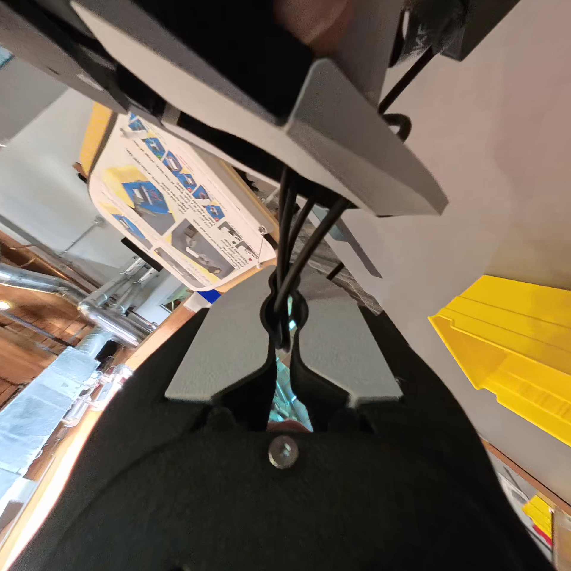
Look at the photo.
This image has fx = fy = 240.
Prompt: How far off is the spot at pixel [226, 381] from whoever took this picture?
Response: 6.6 cm

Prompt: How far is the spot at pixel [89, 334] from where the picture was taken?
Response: 264.9 cm

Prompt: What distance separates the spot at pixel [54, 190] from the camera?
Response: 360.9 cm

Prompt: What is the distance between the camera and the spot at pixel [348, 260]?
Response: 74.9 cm

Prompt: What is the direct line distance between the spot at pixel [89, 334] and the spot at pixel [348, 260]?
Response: 309.4 cm

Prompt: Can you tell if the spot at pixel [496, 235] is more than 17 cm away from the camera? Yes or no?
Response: yes

